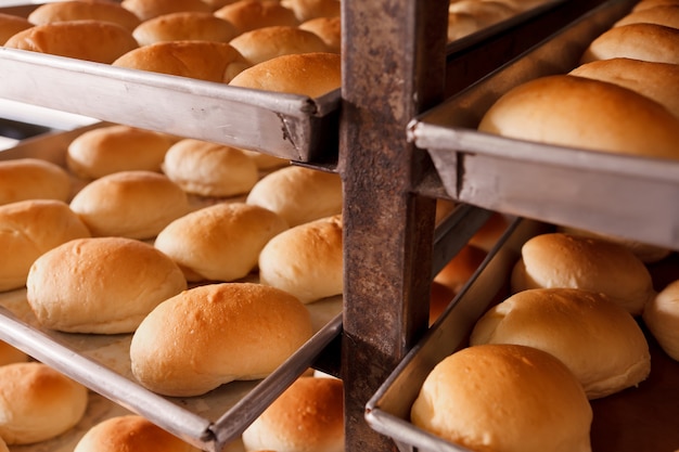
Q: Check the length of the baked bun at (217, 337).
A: 110 mm.
